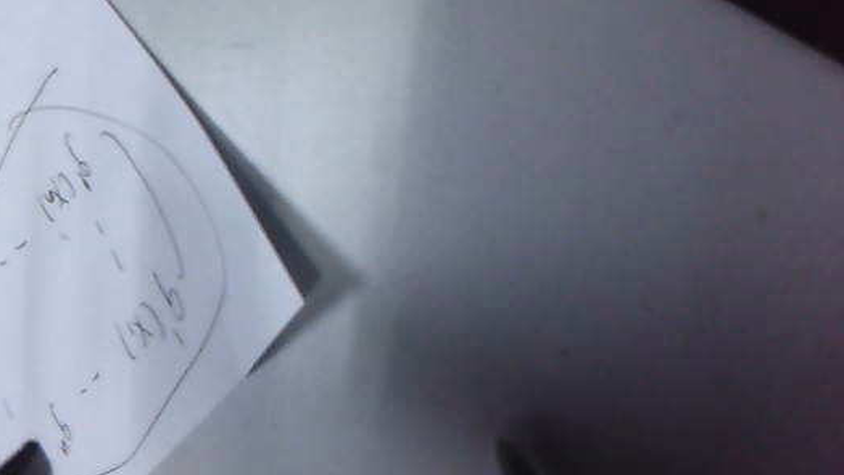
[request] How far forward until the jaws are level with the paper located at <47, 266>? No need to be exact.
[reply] Around 0.06 m forward.
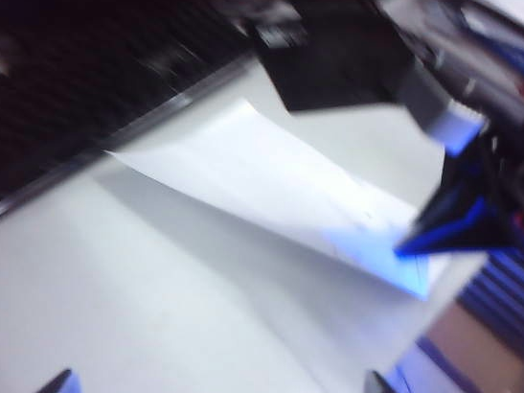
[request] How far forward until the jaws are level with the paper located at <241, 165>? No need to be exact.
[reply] Around 0.37 m forward.
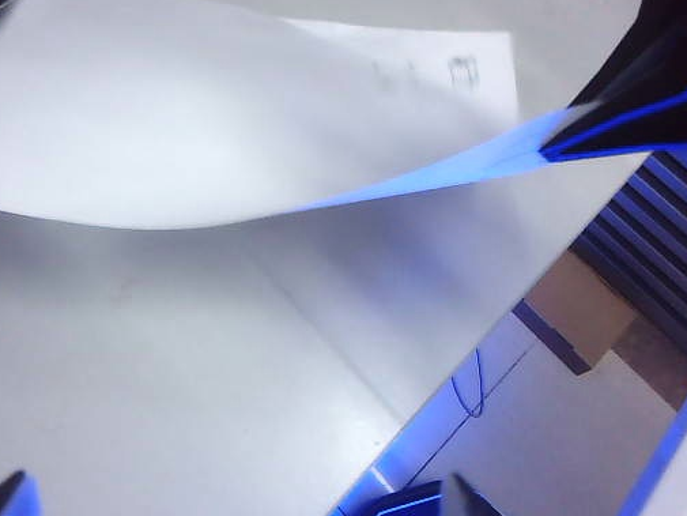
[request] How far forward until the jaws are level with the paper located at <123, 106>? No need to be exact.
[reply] Around 0.29 m forward.
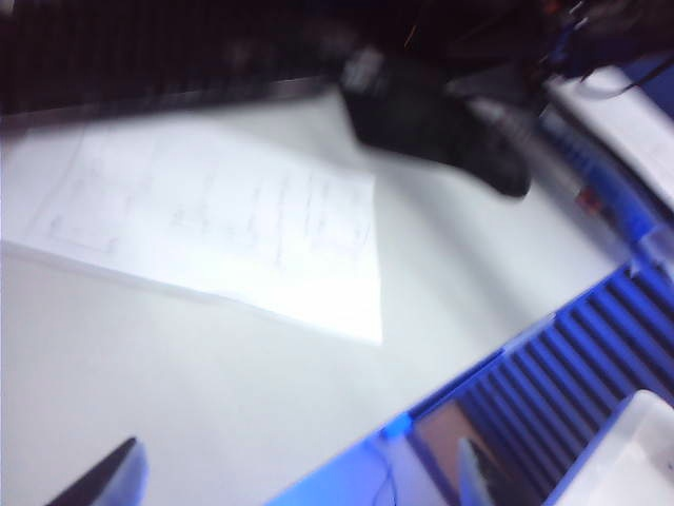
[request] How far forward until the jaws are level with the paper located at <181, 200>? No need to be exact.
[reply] Around 0.29 m forward.
